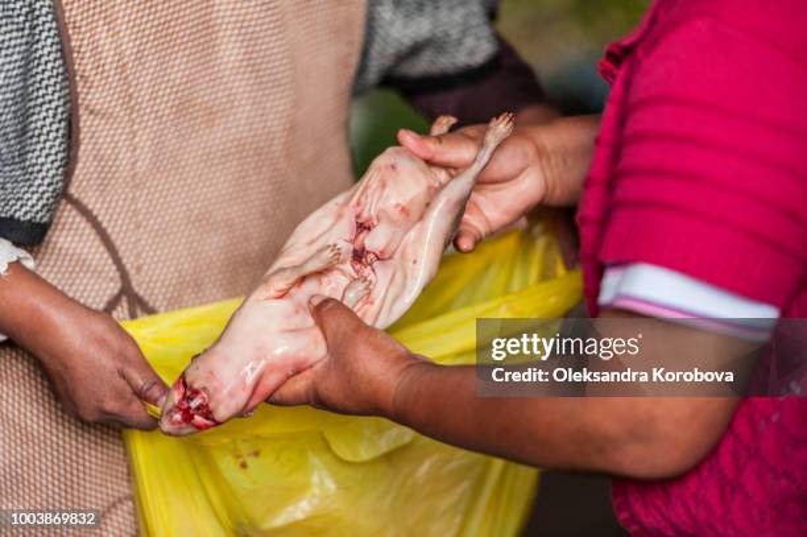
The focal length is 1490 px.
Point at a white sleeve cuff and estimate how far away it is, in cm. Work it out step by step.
Location: (685, 301)
Opposite edges: (603, 280), (776, 322)
Size in the image = √((776 − 603)² + (322 − 280)²) = 178 px
Real size ≈ 12.5 cm
Distance = focal length × real size / size in the image = 1490 × 12.5 / 178 = 104.6 cm
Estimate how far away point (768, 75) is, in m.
1.008
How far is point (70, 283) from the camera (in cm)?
143.0
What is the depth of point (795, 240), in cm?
102.4
